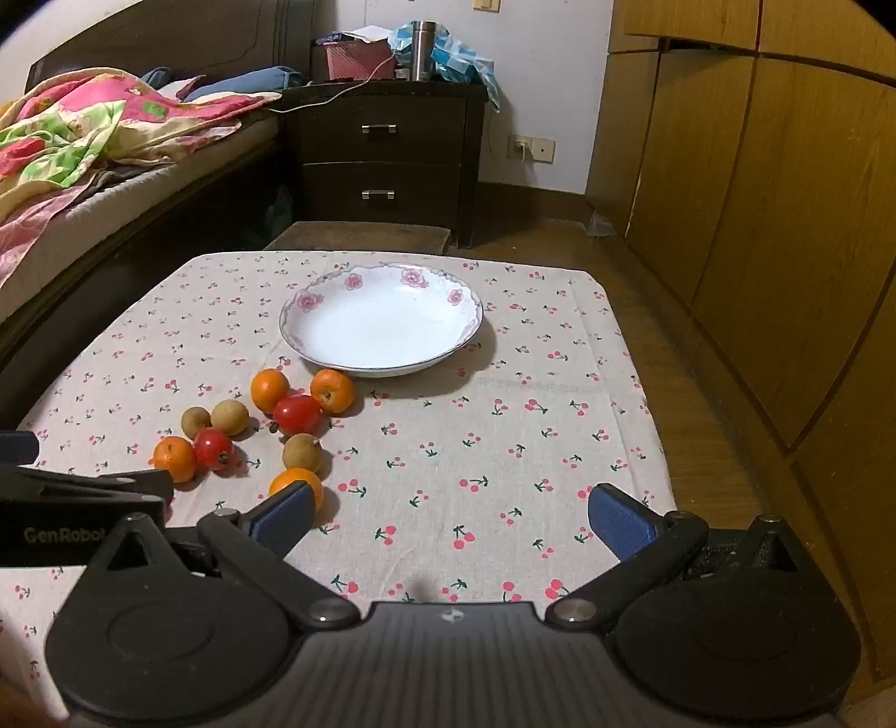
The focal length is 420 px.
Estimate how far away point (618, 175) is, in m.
1.129
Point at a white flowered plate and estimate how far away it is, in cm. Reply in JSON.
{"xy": [387, 320], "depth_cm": 40.4}
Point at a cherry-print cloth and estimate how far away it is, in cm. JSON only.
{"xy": [465, 469], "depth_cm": 28.4}
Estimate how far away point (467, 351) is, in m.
0.381
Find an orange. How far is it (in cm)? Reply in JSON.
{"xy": [331, 387], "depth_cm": 30.1}
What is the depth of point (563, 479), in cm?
28.0
